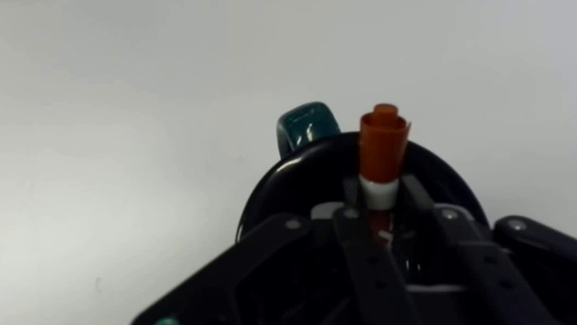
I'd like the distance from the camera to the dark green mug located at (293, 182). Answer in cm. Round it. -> 17 cm
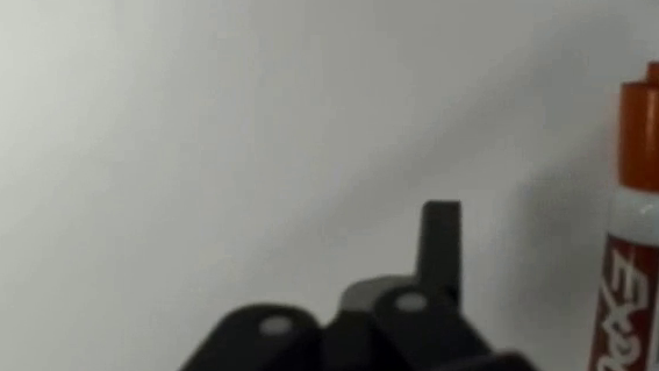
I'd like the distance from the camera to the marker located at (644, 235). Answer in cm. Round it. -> 18 cm
